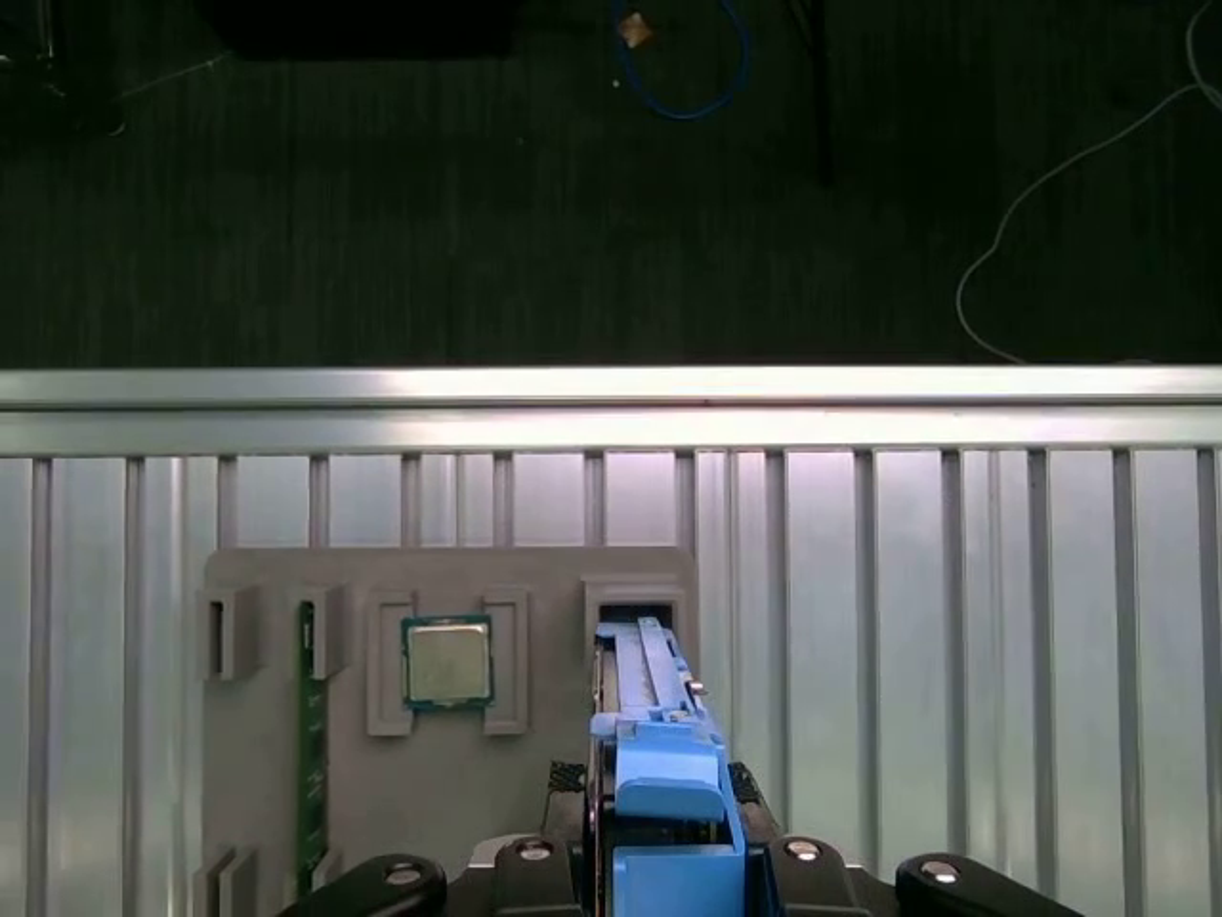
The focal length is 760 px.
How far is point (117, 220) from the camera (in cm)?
113.0
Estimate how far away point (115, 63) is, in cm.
113.4
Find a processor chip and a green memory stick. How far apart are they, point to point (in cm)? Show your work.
Processor chip: at (449, 661), depth ≈ 30.2 cm
Green memory stick: at (308, 734), depth ≈ 29.4 cm
Offset across the image ≈ 6.0 cm
Depth offset = 30.2 - 29.4 = 0.8 cm
Straight-line distance = sqrt(offset across the image^2 + depth offset^2) = sqrt(6.0^2 + 0.8^2) = 6.1 cm
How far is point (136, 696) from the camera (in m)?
0.32
